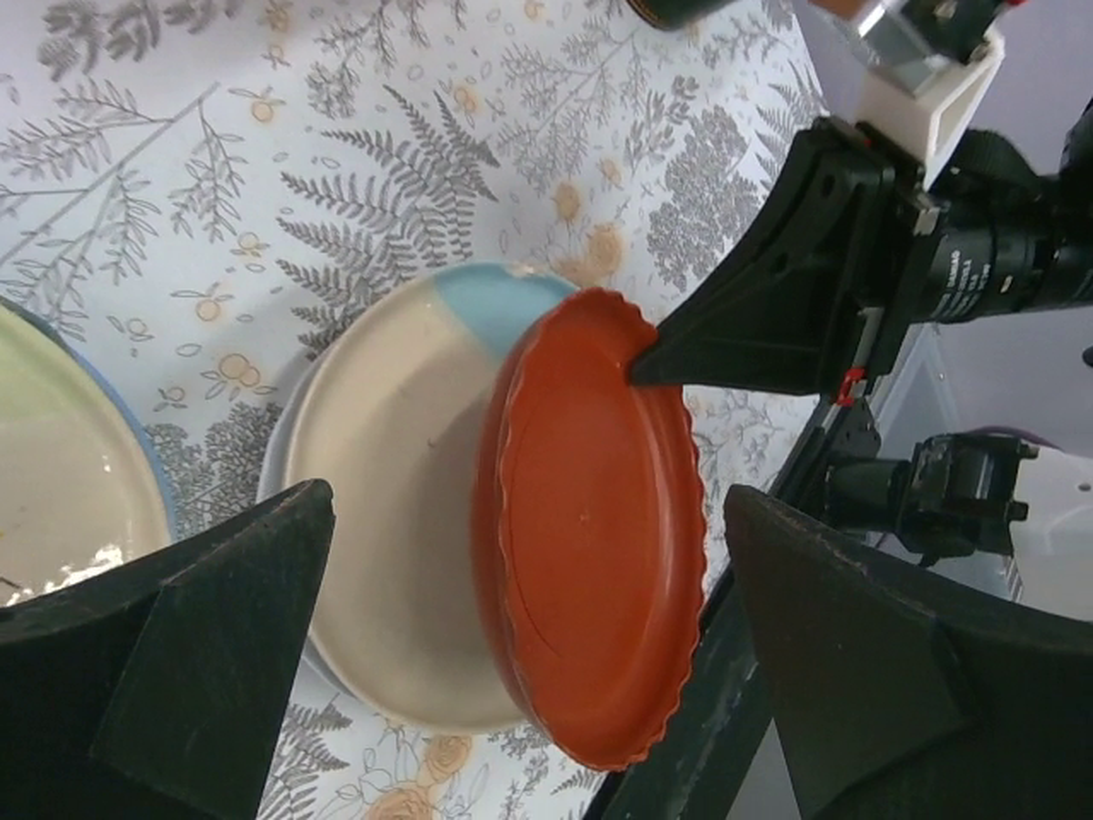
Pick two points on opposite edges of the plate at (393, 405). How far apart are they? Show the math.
True size ~ 17.8 cm
Opposite edges: (387, 716), (439, 272)
Apparent size = sqrt((439 - 387)**2 + (716 - 272)**2) = 447 px
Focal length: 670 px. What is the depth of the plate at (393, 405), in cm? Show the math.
Depth = focal length * true size / apparent size = 670 * 17.8 / 447 = 26.7 cm
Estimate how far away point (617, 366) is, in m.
0.291
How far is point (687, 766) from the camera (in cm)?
45.8
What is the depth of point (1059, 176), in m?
0.246
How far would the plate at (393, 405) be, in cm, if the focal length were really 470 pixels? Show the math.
Depth = focal length * true size / apparent size = 470 * 17.8 / 447 = 18.7 cm
